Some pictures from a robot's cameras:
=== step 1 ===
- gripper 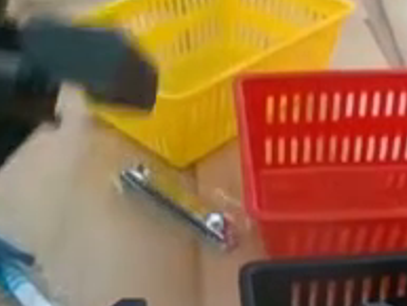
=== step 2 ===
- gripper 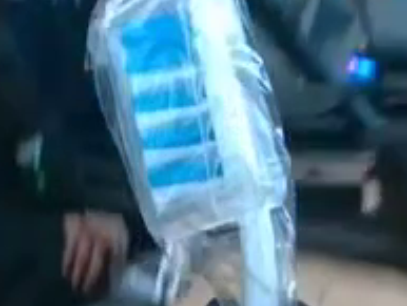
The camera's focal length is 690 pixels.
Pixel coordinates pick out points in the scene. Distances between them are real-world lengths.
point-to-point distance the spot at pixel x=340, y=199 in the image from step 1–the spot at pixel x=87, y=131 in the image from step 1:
15.9 centimeters
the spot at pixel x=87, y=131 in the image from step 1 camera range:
42.2 centimeters
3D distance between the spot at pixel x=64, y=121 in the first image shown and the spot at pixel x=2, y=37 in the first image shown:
17.9 centimeters
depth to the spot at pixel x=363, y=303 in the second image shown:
52.5 centimeters
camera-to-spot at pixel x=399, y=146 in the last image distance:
20.3 centimeters
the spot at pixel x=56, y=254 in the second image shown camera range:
57.3 centimeters
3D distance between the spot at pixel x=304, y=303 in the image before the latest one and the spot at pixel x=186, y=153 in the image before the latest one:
15.1 centimeters
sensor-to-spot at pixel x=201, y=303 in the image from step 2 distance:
52.5 centimeters
